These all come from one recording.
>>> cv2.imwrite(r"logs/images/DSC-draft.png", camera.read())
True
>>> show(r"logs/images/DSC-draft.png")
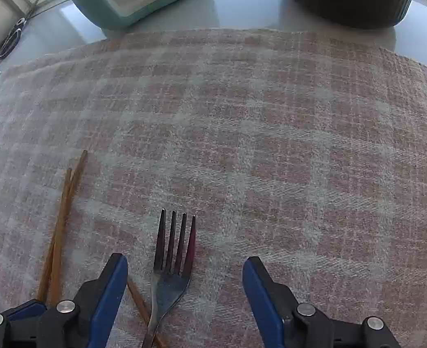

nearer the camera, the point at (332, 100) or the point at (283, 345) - the point at (283, 345)
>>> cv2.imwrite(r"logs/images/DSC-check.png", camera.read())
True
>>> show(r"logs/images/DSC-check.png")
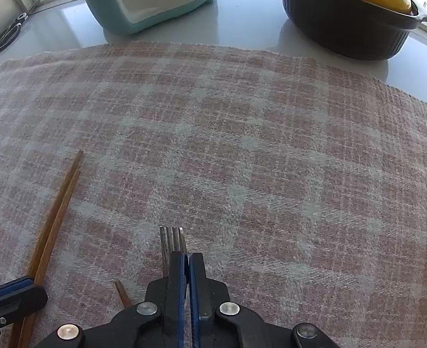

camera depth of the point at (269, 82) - 20 centimeters
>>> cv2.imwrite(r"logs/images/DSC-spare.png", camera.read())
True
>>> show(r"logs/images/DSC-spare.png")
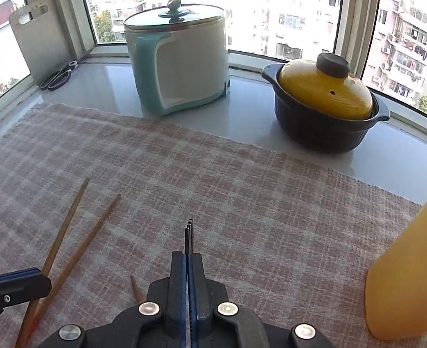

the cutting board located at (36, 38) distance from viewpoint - 47 centimeters
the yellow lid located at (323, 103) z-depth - 29 centimeters
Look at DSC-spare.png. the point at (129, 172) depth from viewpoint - 32 centimeters
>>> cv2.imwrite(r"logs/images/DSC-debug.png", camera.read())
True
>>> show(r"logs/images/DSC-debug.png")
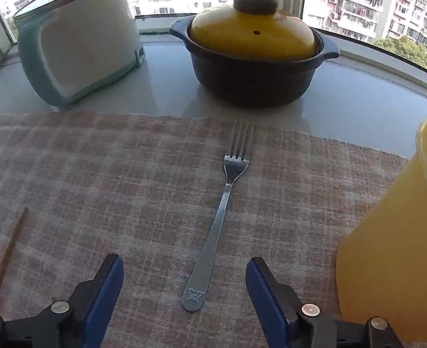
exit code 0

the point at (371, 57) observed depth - 37 centimeters
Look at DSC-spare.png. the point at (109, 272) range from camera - 23 centimeters
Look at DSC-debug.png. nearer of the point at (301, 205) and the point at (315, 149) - the point at (301, 205)
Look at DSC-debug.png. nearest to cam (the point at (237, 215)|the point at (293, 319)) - the point at (293, 319)
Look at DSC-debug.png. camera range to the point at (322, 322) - 7 centimeters
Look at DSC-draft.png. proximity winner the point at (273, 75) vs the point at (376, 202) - the point at (376, 202)
